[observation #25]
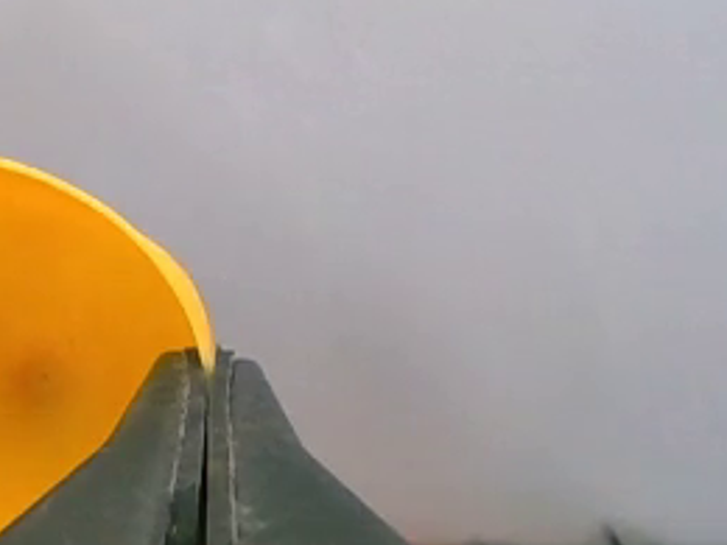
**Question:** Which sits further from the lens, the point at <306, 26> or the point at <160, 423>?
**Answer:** the point at <306, 26>

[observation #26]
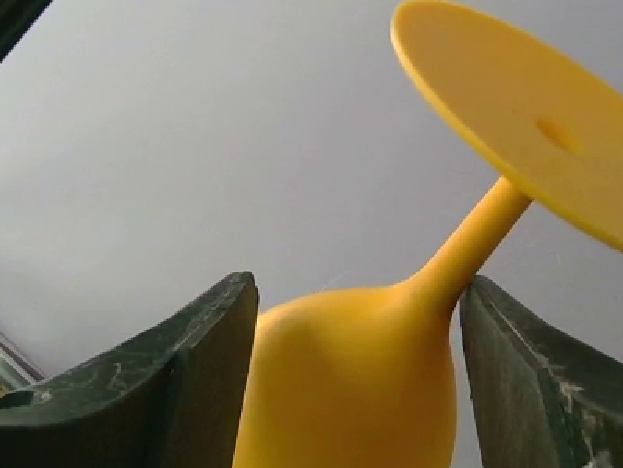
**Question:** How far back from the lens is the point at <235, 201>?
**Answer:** roughly 78.0 cm

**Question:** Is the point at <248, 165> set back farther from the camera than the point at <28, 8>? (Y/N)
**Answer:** N

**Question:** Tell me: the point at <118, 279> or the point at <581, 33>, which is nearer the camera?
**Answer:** the point at <581, 33>

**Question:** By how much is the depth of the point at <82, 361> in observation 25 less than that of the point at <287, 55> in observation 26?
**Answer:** 58.4 cm

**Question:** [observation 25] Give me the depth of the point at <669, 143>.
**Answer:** roughly 60.2 cm

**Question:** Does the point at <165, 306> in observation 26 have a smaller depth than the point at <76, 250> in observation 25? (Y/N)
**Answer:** N

